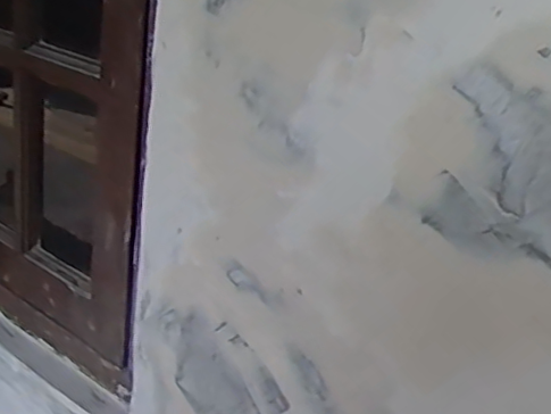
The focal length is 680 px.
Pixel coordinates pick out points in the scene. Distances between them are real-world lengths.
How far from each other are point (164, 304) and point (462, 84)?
0.303 metres

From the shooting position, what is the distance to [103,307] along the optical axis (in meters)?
0.673

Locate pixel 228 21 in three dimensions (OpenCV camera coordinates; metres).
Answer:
(-0.031, -0.123, 0.453)

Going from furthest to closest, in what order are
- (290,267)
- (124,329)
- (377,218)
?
(124,329) > (290,267) > (377,218)

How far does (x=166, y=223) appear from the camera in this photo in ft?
1.773

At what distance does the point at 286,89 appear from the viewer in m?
0.445

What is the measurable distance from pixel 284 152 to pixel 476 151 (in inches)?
5.01

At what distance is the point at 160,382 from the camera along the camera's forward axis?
0.587 metres

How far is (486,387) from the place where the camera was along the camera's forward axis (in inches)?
16.02

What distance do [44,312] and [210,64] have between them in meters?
0.395

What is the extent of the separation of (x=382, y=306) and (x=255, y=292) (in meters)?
0.107

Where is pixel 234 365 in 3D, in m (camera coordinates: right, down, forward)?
(-0.031, 0.122, 0.525)

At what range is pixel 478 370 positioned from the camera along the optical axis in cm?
40.7

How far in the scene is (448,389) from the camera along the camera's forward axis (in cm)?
42.1

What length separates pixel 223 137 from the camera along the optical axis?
19.00 inches

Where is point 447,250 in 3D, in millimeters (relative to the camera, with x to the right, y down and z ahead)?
(99, 25, 399)

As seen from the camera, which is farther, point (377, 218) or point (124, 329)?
point (124, 329)

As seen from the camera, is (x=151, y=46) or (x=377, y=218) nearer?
(x=377, y=218)

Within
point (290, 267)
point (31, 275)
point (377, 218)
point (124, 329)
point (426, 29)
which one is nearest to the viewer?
point (426, 29)

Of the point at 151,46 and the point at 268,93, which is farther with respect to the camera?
the point at 151,46

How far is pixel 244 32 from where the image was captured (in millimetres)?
446

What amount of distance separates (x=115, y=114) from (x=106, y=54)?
0.171 feet

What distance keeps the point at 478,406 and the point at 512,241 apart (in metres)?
0.107
